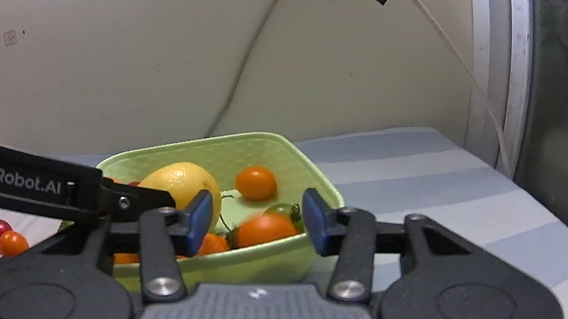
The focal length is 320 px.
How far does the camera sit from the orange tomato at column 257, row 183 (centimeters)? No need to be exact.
26 cm
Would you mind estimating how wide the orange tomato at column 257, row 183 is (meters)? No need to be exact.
0.04 m
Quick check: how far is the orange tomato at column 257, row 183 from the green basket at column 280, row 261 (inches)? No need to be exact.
5 in
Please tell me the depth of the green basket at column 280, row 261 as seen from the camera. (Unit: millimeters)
147 mm
